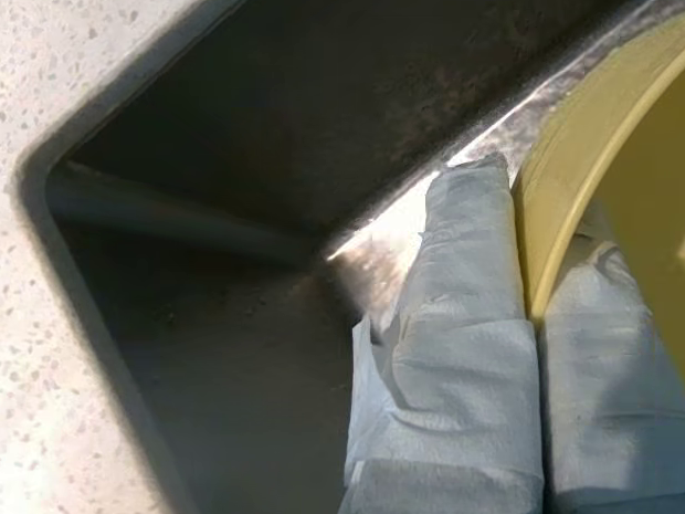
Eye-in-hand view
Identify the one closer to the camera: the point at x=262, y=129 or the point at x=34, y=221. -> The point at x=34, y=221 is closer to the camera.
How much is the distance from the point at x=153, y=501 to the point at x=75, y=366? [m] -> It comes to 0.053 m.
Which is closer to the camera if you compare the point at x=98, y=187 and the point at x=153, y=501? -> It's the point at x=153, y=501.
What's the depth of the point at x=75, y=366 in this frame? [m] -> I'd estimate 0.259 m.
Depth reading at the point at x=183, y=230? [m] -> That's 0.347 m.
The point at x=23, y=75 is how far from the camera? [m] -> That's 0.283 m.
The point at x=98, y=187 and the point at x=34, y=221: distance? [m] -> 0.034 m
